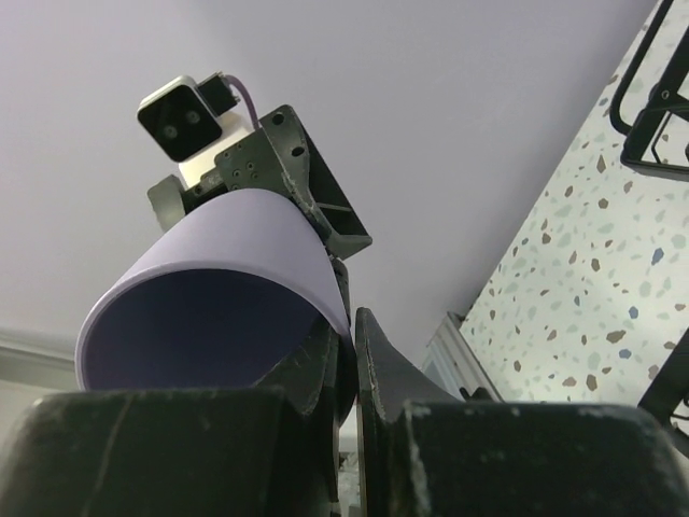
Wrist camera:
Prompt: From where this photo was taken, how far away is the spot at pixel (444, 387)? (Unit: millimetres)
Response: Roughly 822 millimetres.

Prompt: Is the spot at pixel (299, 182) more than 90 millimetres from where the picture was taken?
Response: Yes

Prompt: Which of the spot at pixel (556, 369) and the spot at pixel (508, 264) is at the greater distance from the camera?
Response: I think the spot at pixel (508, 264).

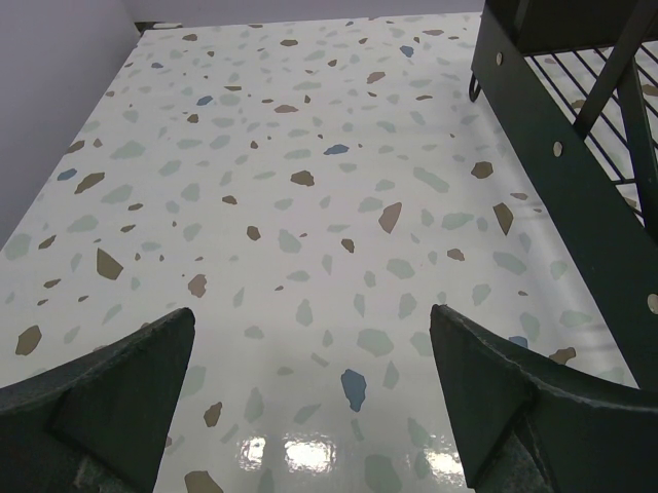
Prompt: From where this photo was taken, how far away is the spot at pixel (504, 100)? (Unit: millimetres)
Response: Roughly 268 millimetres.

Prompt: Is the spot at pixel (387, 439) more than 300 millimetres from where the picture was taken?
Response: No

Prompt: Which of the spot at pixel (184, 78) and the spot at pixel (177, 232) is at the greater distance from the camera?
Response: I think the spot at pixel (184, 78).

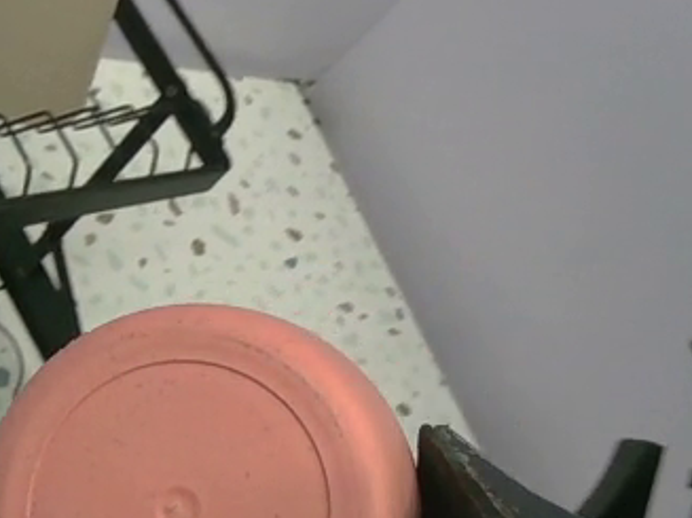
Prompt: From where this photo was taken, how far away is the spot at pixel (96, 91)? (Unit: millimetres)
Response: Roughly 746 millimetres.

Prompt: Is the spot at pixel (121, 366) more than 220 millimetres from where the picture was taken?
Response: No

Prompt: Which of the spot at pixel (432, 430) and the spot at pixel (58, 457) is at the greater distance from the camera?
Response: I think the spot at pixel (432, 430).

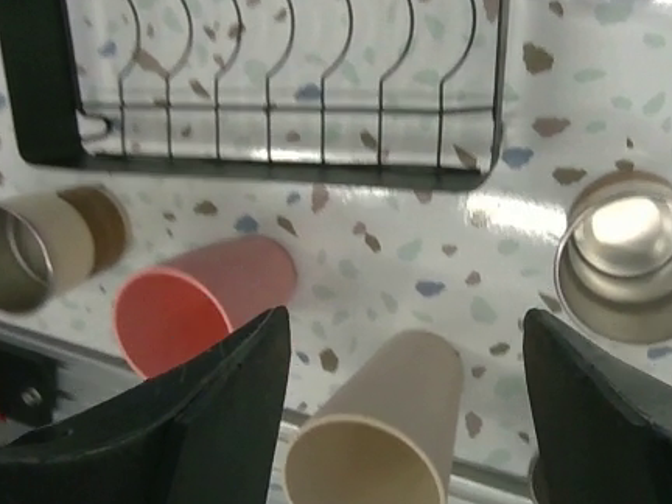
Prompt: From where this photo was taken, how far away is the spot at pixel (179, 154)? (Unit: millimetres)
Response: Roughly 435 millimetres.

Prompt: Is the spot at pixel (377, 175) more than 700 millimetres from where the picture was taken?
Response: No

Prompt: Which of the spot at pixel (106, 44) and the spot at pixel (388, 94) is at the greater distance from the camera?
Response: I think the spot at pixel (106, 44).

